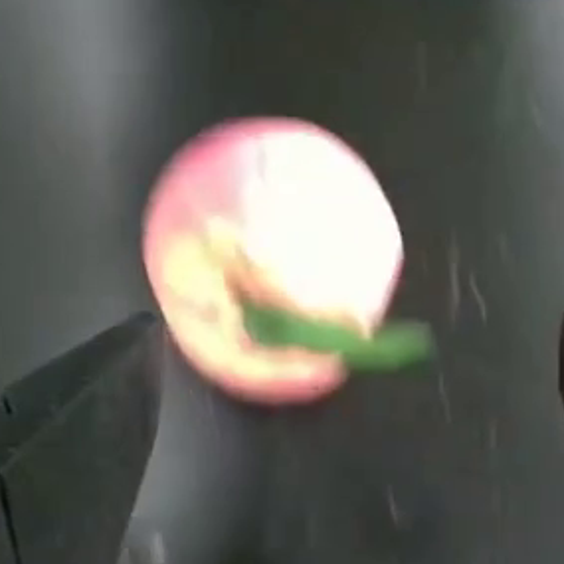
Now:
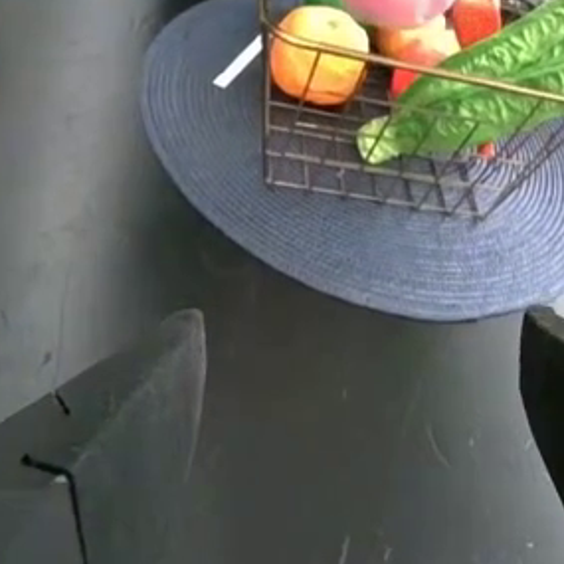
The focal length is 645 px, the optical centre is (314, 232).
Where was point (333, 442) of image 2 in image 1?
[425, 138]
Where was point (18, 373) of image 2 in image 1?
[41, 129]
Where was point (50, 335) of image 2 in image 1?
[65, 81]
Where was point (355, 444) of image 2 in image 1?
[452, 136]
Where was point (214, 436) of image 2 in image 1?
hidden
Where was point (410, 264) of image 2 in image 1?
out of view
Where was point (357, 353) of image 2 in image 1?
[434, 35]
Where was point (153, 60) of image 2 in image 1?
out of view
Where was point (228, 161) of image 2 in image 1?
out of view
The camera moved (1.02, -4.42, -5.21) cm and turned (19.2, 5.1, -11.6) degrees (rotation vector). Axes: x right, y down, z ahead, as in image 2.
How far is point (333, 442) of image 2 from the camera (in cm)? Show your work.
Match in image 1: (425, 138)
Lens distortion: small
With the camera's turn undone = (425, 138) rotated by (-19.2, -5.1, 11.6) degrees = (362, 373)
Disparity in y = 373 - 442 = -69 px
Pixels from centre = 373 - 232 = 141 px
Depth = (focal length * move down - pixels from centre * move ahead) / disparity = (645 * (-4.42) - 141 * (-5.21)) / (-69) = (-2850.9 - (-734.61)) / (-69) = -2116.29 / (-69) = 30.7 cm
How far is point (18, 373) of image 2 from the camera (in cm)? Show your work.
Match in image 1: (41, 129)
Lens distortion: small
With the camera's turn undone = (41, 129) rotated by (-19.2, -5.1, 11.6) degrees = (-21, 285)
Disparity in y = 285 - 373 = -88 px
Pixels from centre = 285 - 232 = 53 px
Depth = (focal length * move down - pixels from centre * move ahead) / disparity = (645 * (-4.42) - 53 * (-5.21)) / (-88) = (-2850.9 - (-276.13)) / (-88) = -2574.77 / (-88) = 29.3 cm
